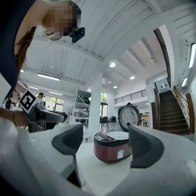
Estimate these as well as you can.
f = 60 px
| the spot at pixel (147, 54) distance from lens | 3.53 m |
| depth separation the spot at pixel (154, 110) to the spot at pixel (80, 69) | 0.72 m |
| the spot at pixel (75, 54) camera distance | 1.58 m |
